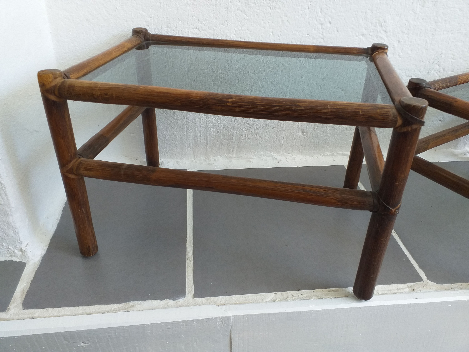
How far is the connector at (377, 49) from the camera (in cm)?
81.1
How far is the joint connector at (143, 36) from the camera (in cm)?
89.7
